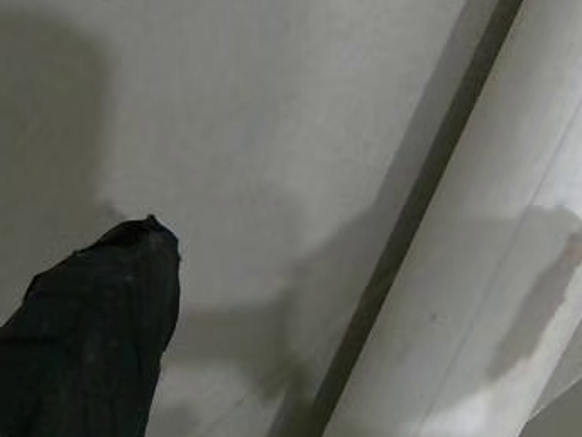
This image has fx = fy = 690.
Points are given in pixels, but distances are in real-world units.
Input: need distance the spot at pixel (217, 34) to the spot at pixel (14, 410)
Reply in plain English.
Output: The spot at pixel (217, 34) and the spot at pixel (14, 410) sit about 3.6 in from each other.
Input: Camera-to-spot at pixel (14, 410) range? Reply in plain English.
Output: The spot at pixel (14, 410) appears at a camera distance of 2.5 in.
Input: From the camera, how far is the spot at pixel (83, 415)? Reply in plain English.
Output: The spot at pixel (83, 415) lies at roughly 2.9 in from the camera.
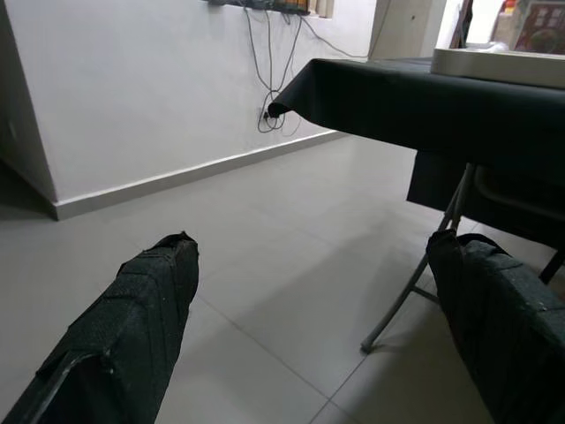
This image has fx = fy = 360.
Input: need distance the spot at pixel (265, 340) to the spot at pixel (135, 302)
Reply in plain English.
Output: The spot at pixel (265, 340) and the spot at pixel (135, 302) sit about 38.4 in from each other.
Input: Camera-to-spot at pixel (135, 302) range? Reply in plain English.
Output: The spot at pixel (135, 302) appears at a camera distance of 2.7 in.
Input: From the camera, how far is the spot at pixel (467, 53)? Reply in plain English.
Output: The spot at pixel (467, 53) lies at roughly 19.8 in from the camera.
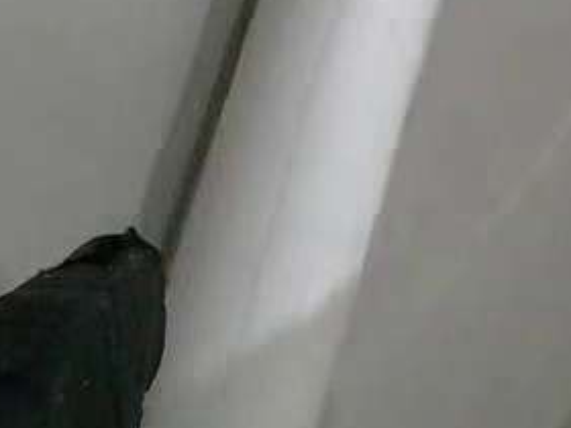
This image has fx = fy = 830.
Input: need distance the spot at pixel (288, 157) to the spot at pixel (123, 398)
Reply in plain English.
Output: The spot at pixel (288, 157) and the spot at pixel (123, 398) sit about 2.1 in from each other.
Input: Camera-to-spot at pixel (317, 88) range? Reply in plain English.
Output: The spot at pixel (317, 88) appears at a camera distance of 5.4 in.
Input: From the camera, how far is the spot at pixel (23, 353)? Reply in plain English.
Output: The spot at pixel (23, 353) lies at roughly 3.0 in from the camera.
